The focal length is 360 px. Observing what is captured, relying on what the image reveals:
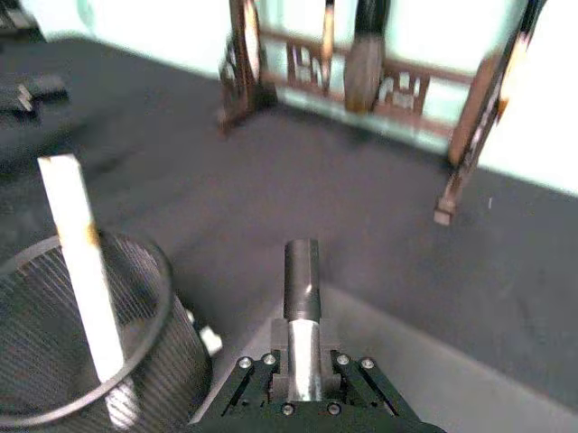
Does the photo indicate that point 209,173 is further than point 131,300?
Yes

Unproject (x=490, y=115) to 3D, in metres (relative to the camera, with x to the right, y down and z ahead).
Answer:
(0.150, -0.075, 0.259)

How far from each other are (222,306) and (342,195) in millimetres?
150

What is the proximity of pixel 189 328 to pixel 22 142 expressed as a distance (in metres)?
0.368

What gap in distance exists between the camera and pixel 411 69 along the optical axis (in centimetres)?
28.8

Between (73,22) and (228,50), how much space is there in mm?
499

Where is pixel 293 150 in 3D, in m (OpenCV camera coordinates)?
(0.007, -0.072, 0.382)

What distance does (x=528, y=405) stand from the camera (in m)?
0.200

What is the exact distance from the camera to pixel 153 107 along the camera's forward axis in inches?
17.85

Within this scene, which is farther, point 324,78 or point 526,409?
point 324,78

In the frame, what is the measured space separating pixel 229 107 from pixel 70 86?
0.278 m

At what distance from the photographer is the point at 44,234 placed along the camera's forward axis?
306 millimetres

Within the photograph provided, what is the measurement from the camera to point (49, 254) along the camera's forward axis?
170mm

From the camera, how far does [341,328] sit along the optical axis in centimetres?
23.5

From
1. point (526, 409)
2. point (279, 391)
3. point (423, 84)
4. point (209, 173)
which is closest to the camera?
point (279, 391)

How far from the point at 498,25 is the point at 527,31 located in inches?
2.78

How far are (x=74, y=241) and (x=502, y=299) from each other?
266 millimetres

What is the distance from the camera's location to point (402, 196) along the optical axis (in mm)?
326

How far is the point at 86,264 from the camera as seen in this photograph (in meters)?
0.164

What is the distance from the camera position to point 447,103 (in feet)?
1.107

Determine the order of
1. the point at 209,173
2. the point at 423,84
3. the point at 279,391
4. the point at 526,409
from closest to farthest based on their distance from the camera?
the point at 279,391 < the point at 526,409 < the point at 423,84 < the point at 209,173

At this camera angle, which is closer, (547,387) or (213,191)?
(547,387)

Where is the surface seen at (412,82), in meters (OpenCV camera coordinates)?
(0.105, -0.112, 0.295)
